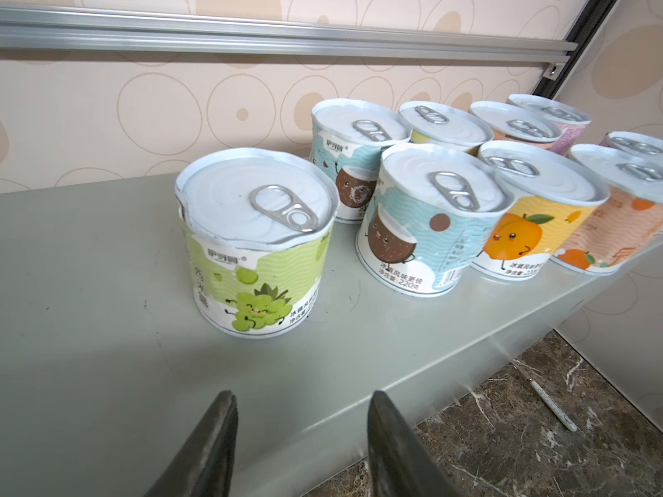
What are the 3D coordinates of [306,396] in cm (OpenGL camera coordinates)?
(-1.2, -6.4, -12.8)

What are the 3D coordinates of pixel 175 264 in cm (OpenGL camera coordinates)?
(-9.6, -0.9, -16.1)

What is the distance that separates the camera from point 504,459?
18.36 inches

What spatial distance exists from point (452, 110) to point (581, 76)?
22.52 inches

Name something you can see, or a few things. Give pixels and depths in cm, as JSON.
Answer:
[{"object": "green can", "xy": [255, 245], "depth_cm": 10.3}]

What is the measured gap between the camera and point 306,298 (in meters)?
0.14

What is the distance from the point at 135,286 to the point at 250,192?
3.45 inches

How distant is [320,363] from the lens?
14.0 centimetres

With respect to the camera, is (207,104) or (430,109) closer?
(430,109)

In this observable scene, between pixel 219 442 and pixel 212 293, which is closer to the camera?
pixel 219 442

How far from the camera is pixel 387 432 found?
7.7 centimetres

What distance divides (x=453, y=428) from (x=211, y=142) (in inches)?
22.76

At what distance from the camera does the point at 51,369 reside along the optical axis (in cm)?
11.0

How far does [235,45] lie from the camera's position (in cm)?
31.8

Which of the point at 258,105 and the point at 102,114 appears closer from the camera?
the point at 102,114

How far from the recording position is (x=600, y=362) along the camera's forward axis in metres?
0.68

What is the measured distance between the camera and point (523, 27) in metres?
0.54

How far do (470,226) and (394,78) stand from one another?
1.408 ft
